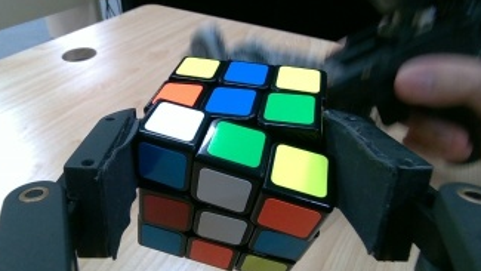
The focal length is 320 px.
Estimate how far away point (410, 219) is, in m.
0.064
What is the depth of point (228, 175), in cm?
8.2
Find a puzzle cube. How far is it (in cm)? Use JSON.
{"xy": [237, 193], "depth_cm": 8.5}
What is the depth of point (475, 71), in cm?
14.5
